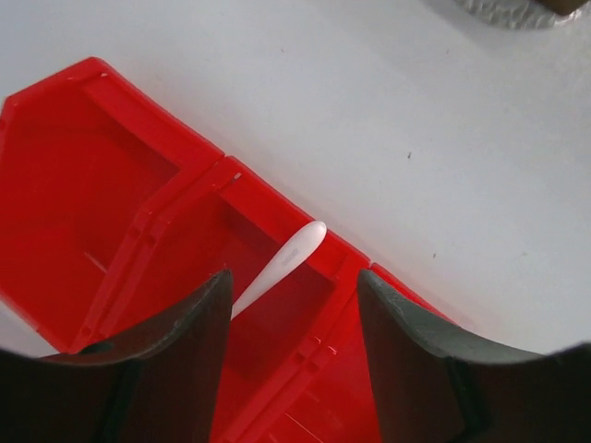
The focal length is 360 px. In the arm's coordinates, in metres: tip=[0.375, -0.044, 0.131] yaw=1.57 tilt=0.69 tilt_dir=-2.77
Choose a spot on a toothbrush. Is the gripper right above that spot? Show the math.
Toothbrush: pixel (307, 240)
Spot straight below the gripper: (323, 233)
Offset right in the image: about -0.009 m
Offset up in the image: about -0.003 m
Image right, in the arm's axes = (cos(yaw), sin(yaw)) = (cos(1.57), sin(1.57)) = (0.001, 1.000)
Image up, in the arm's axes = (-sin(yaw), cos(yaw)) = (-1.000, 0.001)
Move = offset right * image right + offset up * image up = -0.009 * (0.001, 1.000) + (-0.003) * (-1.000, 0.001) = (0.003, -0.009) m
Goal = tip + move = (0.375, -0.044) + (0.003, -0.009) = (0.378, -0.053) m
Length of the move = sqrt(0.003^2 + (-0.009)^2) = 0.009 m
Lined up (within 0.02 m)? 0.009 < 0.02, so yes
